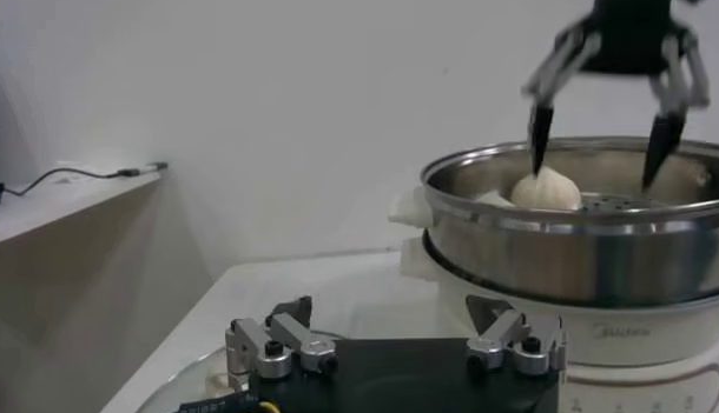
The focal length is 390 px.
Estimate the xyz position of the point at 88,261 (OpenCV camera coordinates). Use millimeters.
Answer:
(-582, 119, 841)

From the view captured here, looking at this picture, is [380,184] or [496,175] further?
[380,184]

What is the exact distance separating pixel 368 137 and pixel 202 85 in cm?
31.7

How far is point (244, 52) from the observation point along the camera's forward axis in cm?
68.5

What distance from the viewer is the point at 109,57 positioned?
28.11 inches

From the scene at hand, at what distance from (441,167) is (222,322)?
0.403 metres

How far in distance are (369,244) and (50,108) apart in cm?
66.8

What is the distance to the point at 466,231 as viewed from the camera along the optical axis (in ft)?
1.048

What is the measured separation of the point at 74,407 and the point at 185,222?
2.012 feet

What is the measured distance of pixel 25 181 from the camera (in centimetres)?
80.4

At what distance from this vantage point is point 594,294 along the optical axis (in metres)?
0.265

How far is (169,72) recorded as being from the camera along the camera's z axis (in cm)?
71.1

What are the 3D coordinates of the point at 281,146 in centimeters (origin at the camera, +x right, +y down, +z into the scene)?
(-14.6, -11.2, 73.1)

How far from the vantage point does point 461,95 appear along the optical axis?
66.5 cm

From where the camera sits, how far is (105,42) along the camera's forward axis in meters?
0.707

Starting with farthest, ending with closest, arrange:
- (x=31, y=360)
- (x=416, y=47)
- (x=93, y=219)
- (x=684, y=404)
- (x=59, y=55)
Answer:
(x=31, y=360)
(x=93, y=219)
(x=59, y=55)
(x=416, y=47)
(x=684, y=404)

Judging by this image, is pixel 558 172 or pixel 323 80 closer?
pixel 558 172

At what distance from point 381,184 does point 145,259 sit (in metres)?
0.527

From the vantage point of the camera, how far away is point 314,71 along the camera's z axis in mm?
682

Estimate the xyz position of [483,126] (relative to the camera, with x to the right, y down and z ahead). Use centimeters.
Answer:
(22.0, -14.1, 67.8)

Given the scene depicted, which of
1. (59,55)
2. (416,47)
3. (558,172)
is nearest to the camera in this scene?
(558,172)

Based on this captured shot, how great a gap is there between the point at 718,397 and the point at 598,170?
0.260 metres

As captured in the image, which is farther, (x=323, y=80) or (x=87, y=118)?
(x=87, y=118)
